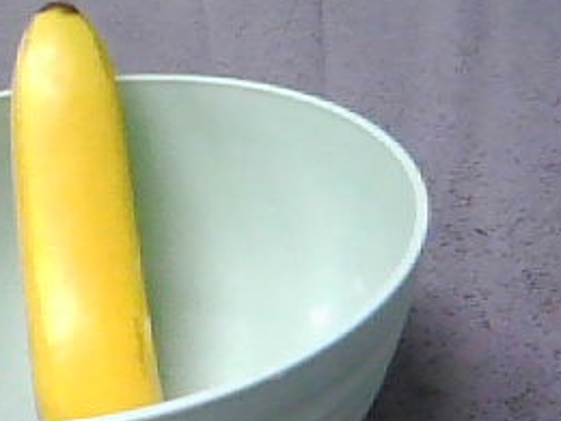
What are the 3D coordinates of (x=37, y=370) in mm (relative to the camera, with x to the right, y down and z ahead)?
(-75, 50, 326)

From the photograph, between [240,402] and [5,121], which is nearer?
[240,402]

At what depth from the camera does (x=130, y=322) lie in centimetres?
32.9

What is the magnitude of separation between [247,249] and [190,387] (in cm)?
5.5

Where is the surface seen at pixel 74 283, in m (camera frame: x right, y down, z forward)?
(-0.064, 0.023, 0.329)

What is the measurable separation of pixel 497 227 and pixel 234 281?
143 millimetres

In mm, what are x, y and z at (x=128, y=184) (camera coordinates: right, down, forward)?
(-51, -9, 357)

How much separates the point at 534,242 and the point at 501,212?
2.9 centimetres

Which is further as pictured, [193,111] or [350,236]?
[193,111]

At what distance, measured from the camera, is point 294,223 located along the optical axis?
0.377 meters

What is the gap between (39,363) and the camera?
0.324 m

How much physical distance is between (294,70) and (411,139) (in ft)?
0.395

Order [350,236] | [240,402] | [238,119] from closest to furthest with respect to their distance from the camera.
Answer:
[240,402]
[350,236]
[238,119]

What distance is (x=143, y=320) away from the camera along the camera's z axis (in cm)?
33.7

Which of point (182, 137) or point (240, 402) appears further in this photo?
point (182, 137)

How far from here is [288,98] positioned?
36.9 cm

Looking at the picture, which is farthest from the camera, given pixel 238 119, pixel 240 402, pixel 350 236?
pixel 238 119

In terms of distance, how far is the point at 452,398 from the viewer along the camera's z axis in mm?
373

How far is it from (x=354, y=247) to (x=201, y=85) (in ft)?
0.278

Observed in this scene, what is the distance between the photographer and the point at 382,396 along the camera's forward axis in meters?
0.376

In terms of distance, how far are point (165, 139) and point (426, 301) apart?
4.89 inches

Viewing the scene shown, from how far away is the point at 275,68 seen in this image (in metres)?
0.660

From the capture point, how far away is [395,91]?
0.618 m
